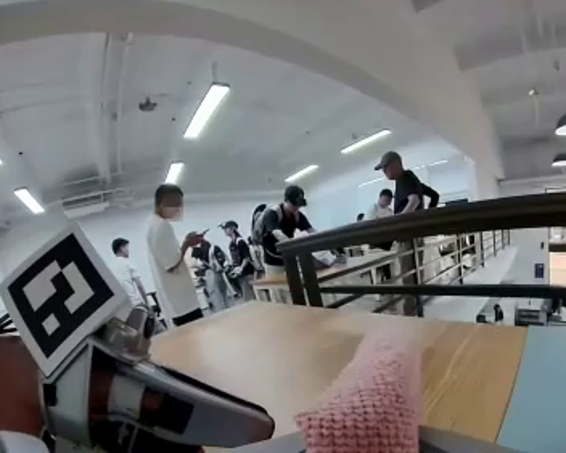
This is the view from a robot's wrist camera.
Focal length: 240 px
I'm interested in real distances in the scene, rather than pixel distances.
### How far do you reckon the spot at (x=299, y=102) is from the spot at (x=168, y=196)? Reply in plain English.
I'd say 11.7 feet.

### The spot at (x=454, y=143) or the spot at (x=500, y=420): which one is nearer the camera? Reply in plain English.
Pretty sure it's the spot at (x=500, y=420).

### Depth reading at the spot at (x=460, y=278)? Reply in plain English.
Roughly 8.4 feet.

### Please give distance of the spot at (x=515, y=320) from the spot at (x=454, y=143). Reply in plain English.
17.9 feet or so.

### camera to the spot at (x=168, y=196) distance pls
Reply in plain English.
6.1 feet from the camera.

